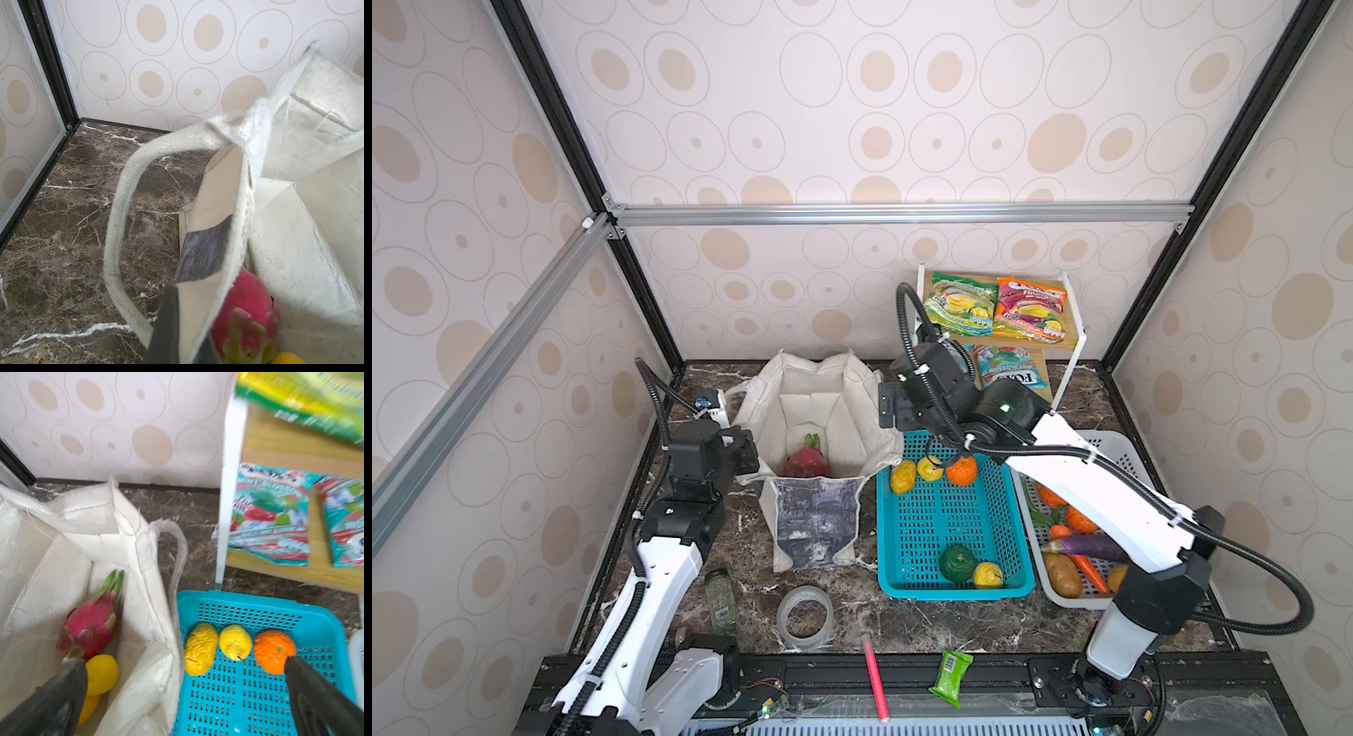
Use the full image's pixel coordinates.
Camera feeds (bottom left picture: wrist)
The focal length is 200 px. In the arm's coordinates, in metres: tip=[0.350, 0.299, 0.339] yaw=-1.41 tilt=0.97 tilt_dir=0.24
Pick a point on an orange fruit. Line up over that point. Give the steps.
Orange fruit: at (273, 651)
Where the gripper would land: (203, 669)
Gap right in the picture ≈ 0.116 m
Gap up in the picture ≈ 0.024 m
Picture right, in the arm's axes = (cos(yaw), sin(yaw)) = (cos(-1.41), sin(-1.41)) = (0.160, -0.987)
Picture up, in the arm's axes = (-sin(yaw), cos(yaw)) = (0.987, 0.160)
Move = gap right · picture right + gap up · picture up = 0.116 · (0.160, -0.987) + 0.024 · (0.987, 0.160) = (0.042, -0.111) m
Target = tip + move = (0.350, 0.299) + (0.042, -0.111) = (0.392, 0.188) m
Distance to move = √(0.042² + (-0.111)²) = 0.119 m
Lined up already (within 0.02 m)? 0.119 ≥ 0.02, so no
